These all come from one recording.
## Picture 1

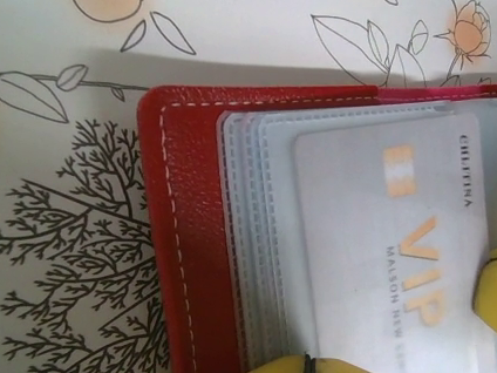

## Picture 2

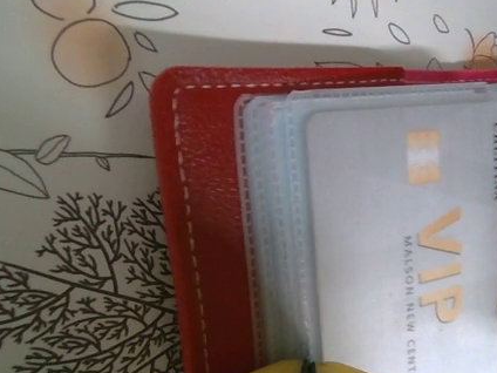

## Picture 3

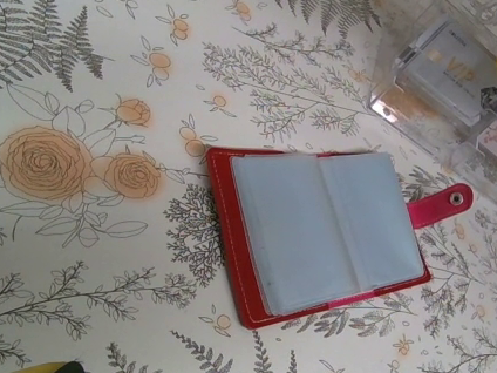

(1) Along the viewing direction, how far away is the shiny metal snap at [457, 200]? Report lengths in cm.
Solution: 32.3 cm.
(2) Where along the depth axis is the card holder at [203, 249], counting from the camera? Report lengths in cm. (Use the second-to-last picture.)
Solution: Approximately 8.2 cm.
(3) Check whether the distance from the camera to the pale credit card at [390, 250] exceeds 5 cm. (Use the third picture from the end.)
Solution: Yes.
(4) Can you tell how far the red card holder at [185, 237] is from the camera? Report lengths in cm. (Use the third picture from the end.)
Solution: Close to 8.5 cm.
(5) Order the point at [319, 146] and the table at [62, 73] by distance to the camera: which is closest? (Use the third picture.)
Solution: The table at [62, 73], by the look of it.
